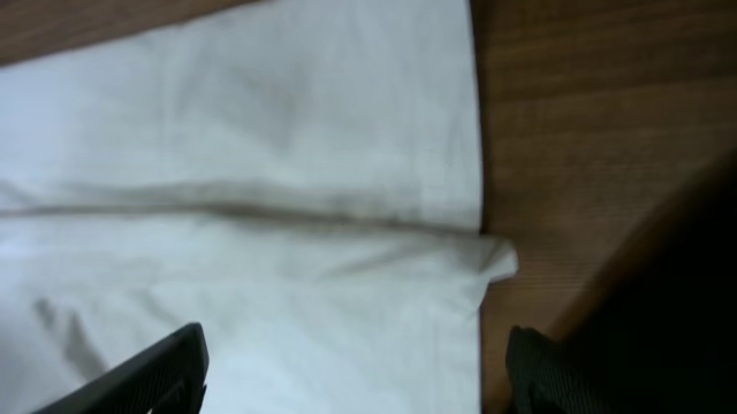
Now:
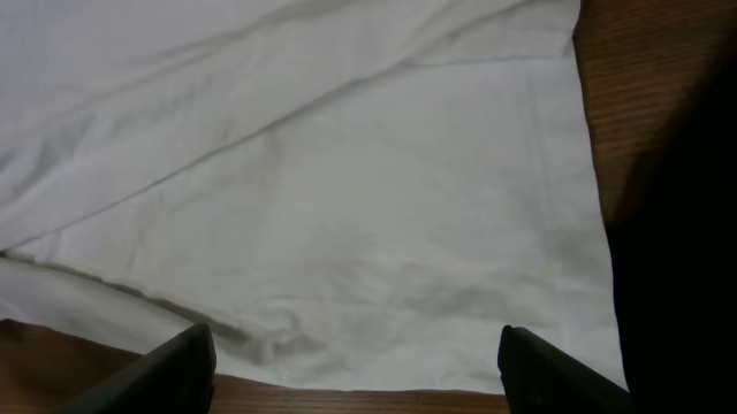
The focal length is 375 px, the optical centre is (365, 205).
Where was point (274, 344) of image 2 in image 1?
out of view
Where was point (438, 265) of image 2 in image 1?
out of view
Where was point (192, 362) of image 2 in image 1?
on the gripper
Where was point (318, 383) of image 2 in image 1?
out of view
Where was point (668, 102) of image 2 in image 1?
hidden
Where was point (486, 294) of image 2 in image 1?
out of view
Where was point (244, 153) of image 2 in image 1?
[157, 326]
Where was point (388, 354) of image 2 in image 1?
out of view
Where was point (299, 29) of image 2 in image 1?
[200, 236]
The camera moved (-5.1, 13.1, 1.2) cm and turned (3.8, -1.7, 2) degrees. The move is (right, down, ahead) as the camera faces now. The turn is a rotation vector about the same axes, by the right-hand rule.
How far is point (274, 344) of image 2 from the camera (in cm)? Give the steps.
In image 1: out of view, so can't triangulate
Depth by eye ≈ 24.9 cm
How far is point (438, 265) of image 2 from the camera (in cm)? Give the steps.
In image 1: out of view, so can't triangulate
Depth by eye ≈ 20.6 cm
